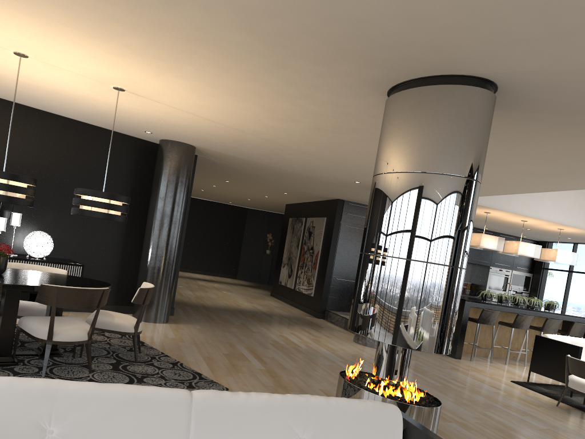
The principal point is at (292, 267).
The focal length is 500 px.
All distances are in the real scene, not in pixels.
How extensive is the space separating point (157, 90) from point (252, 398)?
3787mm

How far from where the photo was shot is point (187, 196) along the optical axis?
7715mm

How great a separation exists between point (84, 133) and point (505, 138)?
18.4 feet

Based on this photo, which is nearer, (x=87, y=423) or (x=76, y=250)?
(x=87, y=423)

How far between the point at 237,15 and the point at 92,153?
504 centimetres

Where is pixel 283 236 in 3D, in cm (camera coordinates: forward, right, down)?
(1456, -26, -89)

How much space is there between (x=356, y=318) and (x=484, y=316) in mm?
6007

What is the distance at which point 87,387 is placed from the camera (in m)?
1.86

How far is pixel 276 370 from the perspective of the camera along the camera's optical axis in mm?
5938

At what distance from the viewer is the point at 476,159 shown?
3.34 meters

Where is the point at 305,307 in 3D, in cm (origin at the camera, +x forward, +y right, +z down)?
(1219, 32, 95)

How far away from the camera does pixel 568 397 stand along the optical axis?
23.3 ft

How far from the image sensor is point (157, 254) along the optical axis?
7.52 m

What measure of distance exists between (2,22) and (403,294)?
3.55 metres

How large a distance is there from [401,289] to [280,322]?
6515mm

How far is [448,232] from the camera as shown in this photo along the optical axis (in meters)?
3.33

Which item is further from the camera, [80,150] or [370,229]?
[80,150]

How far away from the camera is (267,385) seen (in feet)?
17.1

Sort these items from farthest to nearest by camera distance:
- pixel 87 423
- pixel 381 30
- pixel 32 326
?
pixel 32 326
pixel 381 30
pixel 87 423

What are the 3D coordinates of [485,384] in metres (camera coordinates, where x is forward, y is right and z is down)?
(7.13, 2.74, 1.65)

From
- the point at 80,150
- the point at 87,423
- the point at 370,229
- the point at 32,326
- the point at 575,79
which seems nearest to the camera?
the point at 87,423

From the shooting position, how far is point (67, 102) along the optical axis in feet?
20.0

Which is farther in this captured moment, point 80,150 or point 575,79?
point 80,150
